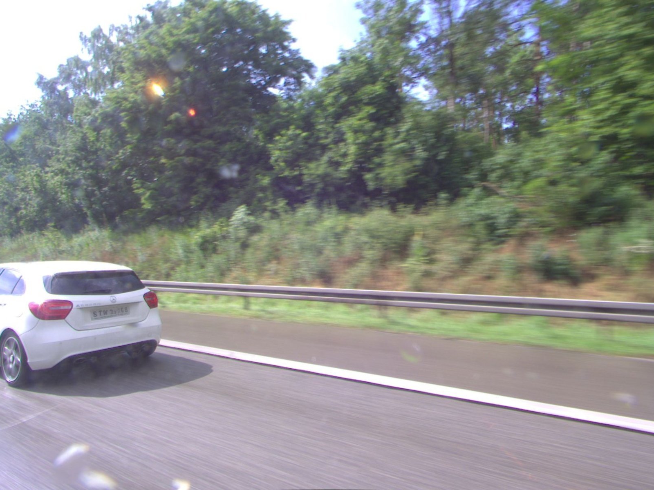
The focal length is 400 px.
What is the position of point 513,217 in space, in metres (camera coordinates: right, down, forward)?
(5.72, -0.82, 12.33)

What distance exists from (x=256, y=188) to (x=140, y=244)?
6625mm

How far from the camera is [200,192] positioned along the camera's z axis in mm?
20481

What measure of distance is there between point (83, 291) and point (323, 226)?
1115 cm

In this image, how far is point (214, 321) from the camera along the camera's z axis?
9.32 m

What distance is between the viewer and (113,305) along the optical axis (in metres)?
4.59

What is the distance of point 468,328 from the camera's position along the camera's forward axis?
26.4 ft

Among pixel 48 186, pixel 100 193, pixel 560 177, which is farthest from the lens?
pixel 48 186

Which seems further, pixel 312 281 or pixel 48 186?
pixel 48 186

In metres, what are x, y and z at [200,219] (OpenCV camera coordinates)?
(-6.76, -1.33, 21.55)

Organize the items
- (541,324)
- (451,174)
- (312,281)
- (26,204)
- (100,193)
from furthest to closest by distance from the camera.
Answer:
(26,204) > (100,193) > (451,174) > (312,281) > (541,324)

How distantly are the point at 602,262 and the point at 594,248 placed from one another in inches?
14.2

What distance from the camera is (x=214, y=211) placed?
21.5 m

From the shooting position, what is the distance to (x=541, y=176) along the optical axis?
1351 centimetres

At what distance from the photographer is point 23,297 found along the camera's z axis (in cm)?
470

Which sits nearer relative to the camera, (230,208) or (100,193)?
(230,208)

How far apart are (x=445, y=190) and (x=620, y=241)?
21.5 ft

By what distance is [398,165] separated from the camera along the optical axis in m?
14.4

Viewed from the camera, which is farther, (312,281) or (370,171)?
(370,171)

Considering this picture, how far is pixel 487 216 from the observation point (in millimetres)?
12284

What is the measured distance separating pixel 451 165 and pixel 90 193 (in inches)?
1036

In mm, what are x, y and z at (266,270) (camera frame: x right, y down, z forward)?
(-2259, 909, 14985)

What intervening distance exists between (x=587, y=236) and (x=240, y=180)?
50.8 ft
